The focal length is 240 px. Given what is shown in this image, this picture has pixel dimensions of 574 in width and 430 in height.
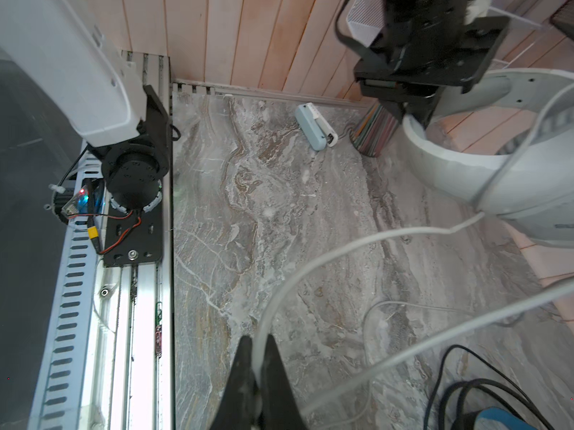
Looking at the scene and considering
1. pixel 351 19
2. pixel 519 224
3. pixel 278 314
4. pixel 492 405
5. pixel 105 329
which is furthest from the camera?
pixel 351 19

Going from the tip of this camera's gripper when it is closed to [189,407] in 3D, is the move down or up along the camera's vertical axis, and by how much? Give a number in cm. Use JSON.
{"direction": "down", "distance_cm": 15.1}

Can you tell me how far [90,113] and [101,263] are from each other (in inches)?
7.61

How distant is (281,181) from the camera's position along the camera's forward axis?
44.0 centimetres

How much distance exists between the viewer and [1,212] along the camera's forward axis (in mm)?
258

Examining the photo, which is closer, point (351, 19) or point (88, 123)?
point (88, 123)

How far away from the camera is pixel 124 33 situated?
418 millimetres

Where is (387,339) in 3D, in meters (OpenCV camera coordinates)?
(0.144, 0.171, 0.382)

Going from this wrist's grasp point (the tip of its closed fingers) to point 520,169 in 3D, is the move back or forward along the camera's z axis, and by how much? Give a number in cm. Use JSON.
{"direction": "forward", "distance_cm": 8.9}

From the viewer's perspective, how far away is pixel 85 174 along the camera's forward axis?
1.040ft

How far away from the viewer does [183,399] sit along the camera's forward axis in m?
0.259

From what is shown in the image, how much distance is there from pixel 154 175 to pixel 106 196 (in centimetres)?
13.3

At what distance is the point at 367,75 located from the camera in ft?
0.807

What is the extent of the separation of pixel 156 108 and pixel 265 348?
0.797 ft

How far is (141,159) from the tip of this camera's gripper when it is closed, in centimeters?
20.1

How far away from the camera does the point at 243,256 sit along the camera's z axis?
1.160 feet

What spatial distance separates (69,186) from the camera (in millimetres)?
301

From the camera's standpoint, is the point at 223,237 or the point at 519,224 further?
the point at 223,237

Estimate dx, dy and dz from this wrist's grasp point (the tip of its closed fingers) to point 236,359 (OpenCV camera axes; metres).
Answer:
(-0.002, -0.006, -0.020)

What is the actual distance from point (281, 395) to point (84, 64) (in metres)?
0.203

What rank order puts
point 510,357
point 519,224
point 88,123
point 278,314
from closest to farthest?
point 88,123
point 519,224
point 278,314
point 510,357

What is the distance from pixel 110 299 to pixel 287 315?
227mm

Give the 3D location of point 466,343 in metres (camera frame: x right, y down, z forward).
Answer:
(0.282, 0.191, 0.431)

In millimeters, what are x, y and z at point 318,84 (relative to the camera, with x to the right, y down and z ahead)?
(77, -321, 639)

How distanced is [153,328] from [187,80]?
1.622 feet

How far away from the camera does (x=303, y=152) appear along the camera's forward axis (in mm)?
493

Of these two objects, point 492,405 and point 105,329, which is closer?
point 105,329
